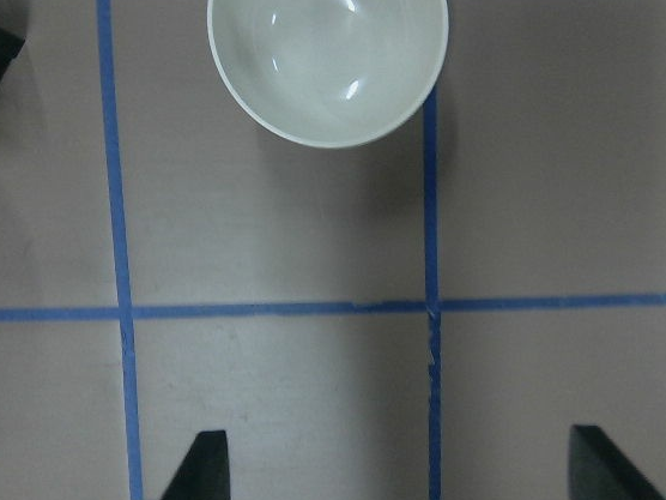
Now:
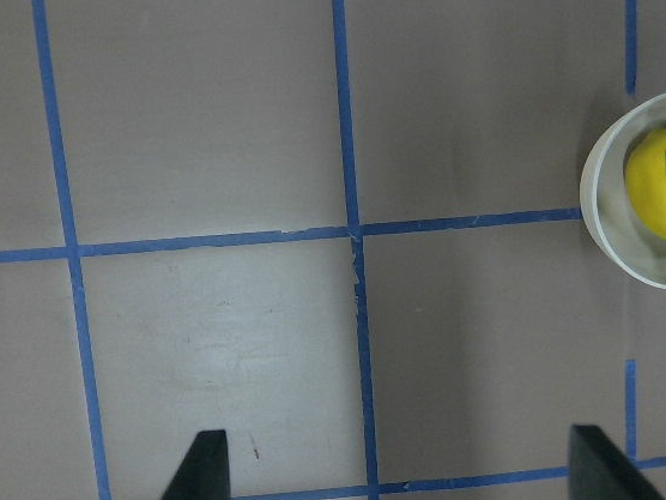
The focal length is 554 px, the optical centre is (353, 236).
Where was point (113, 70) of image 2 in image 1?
[184, 117]
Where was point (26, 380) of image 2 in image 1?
[63, 448]
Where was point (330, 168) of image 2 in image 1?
[414, 239]
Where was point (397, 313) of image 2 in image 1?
[472, 398]
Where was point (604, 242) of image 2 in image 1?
out of view
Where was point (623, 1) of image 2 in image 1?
out of view
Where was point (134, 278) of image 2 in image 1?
[190, 345]
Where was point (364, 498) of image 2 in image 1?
out of view
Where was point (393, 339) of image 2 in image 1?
[466, 426]
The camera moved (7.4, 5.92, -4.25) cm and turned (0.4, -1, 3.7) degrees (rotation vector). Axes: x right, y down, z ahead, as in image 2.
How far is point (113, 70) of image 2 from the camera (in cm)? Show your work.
Same point in image 1: (184, 117)
Lens distortion: small
With the camera's turn undone = (184, 117) rotated by (-0.4, 1, -3.7) degrees = (188, 132)
Parallax in x = 188 - 113 = 75 px
Pixels from centre = 188 - 353 = -165 px
Depth = (focal length * move right - pixels from centre * move ahead) / parallax = (554 * 7.4 - (-165) * (-4.25)) / 75 = (4099.6 - 701.25) / 75 = 3398.35 / 75 = 45.3 cm
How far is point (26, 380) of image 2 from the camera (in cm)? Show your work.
Same point in image 1: (63, 448)
Lens distortion: small
With the camera's turn undone = (63, 448) rotated by (-0.4, 1, -3.7) degrees = (89, 468)
Parallax in y = 468 - 380 = 88 px
Pixels from centre = 468 - 236 = 232 px
Depth = (focal length * move down - pixels from centre * move ahead) / parallax = (554 * 5.92 - 232 * (-4.25)) / 88 = (3279.68 - (-986)) / 88 = 4265.68 / 88 = 48.5 cm
